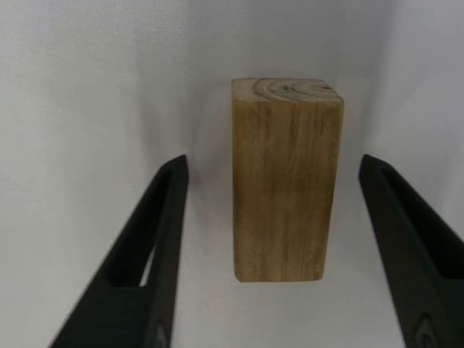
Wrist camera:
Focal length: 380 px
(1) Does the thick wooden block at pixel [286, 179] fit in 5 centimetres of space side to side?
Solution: yes
